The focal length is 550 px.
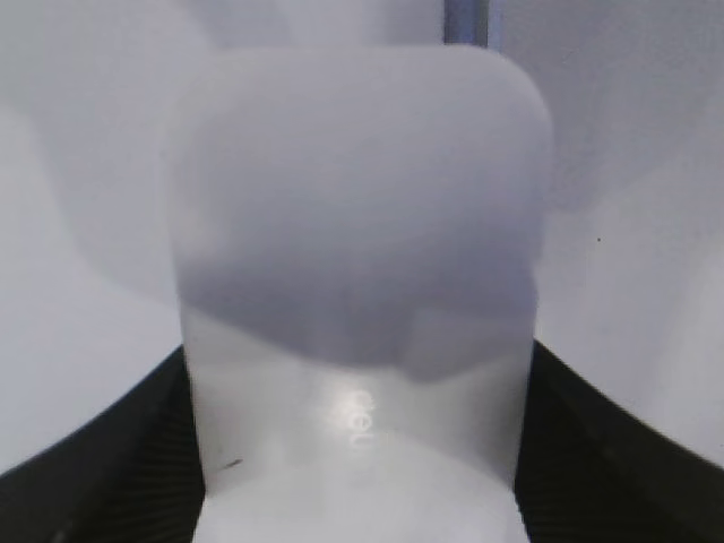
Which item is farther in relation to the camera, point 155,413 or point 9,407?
point 9,407

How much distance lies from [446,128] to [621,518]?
0.06 metres

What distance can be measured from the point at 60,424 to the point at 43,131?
10.8 centimetres

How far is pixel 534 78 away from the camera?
196 mm

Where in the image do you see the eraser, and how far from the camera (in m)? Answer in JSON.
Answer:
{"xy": [356, 260], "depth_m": 0.097}

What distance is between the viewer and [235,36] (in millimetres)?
175

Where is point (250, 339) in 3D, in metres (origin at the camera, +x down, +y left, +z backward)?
(0.016, 0.021, -0.101)

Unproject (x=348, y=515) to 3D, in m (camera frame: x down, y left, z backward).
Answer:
(0.053, 0.003, -0.113)

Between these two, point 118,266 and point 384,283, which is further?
point 118,266

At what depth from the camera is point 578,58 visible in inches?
7.71

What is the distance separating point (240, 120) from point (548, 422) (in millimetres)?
71

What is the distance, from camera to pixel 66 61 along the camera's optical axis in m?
0.17

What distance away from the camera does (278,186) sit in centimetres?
9.4

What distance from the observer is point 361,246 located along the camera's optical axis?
0.318 ft

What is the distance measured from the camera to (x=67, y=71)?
171 mm

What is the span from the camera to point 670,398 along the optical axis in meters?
0.25

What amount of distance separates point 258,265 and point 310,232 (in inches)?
0.43

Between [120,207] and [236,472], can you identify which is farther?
[120,207]
